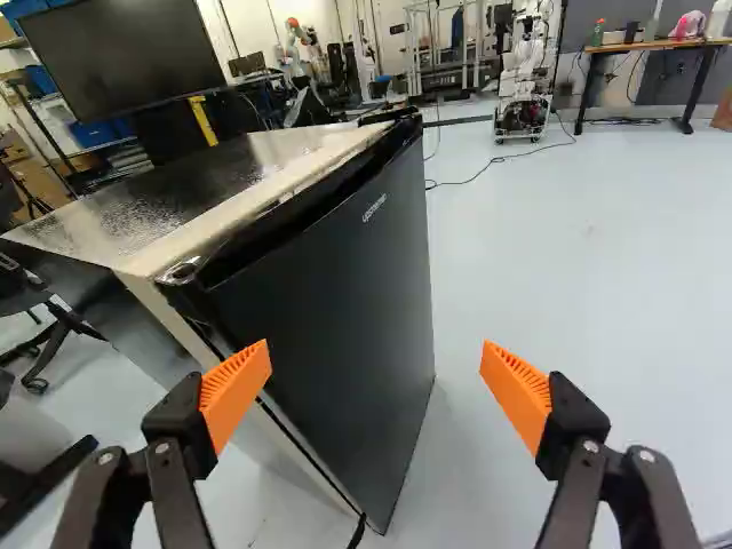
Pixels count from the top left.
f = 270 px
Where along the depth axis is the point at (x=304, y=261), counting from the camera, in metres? 0.250 metres.
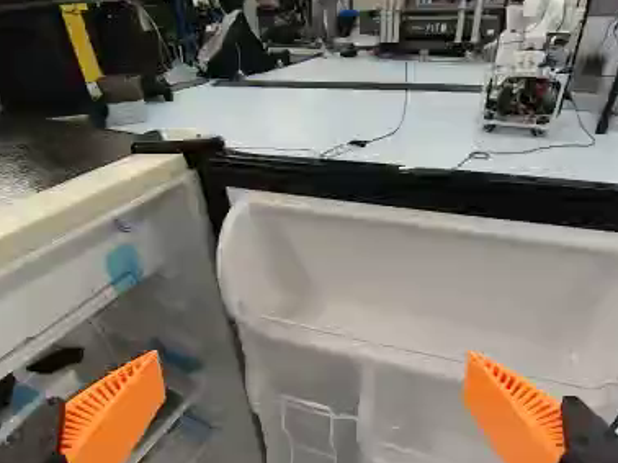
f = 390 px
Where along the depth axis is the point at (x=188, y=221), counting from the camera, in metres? 0.440 metres.
